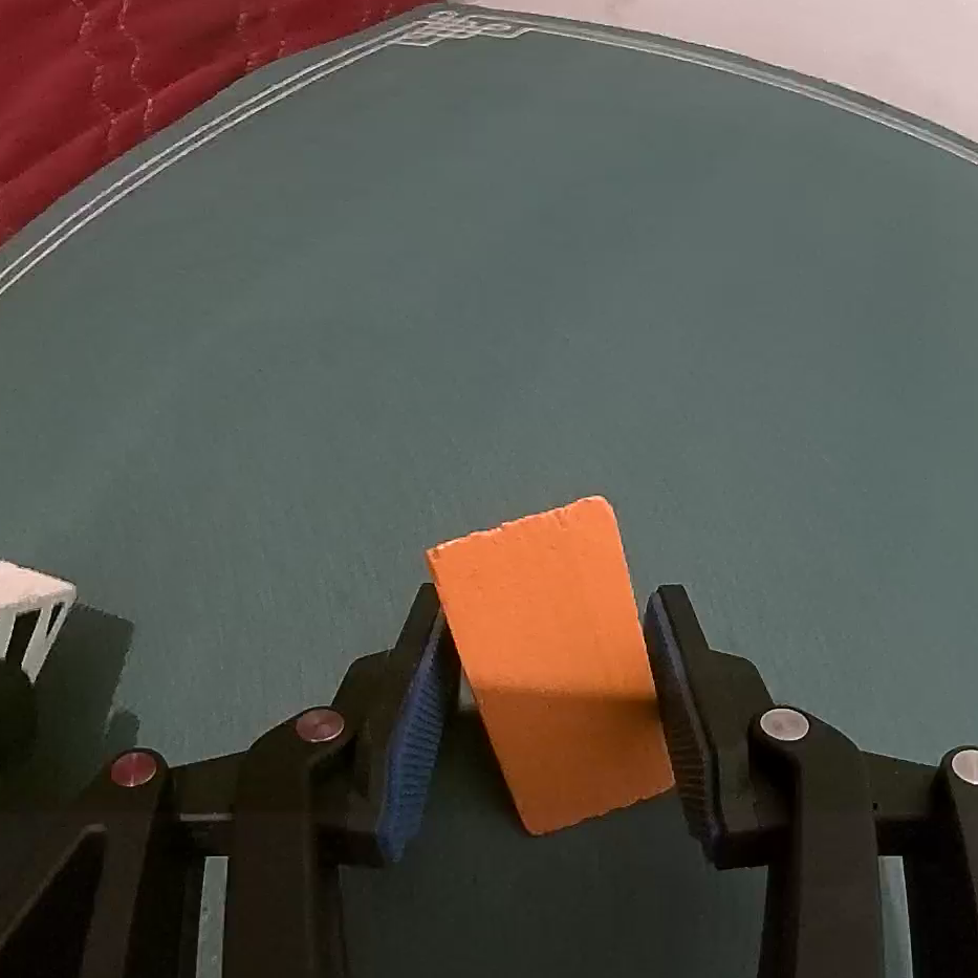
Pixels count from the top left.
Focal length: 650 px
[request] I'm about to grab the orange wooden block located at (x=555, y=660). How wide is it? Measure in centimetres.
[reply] Something like 2.7 centimetres.
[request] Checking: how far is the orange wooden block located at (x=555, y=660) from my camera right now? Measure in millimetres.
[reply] It's about 88 millimetres away.
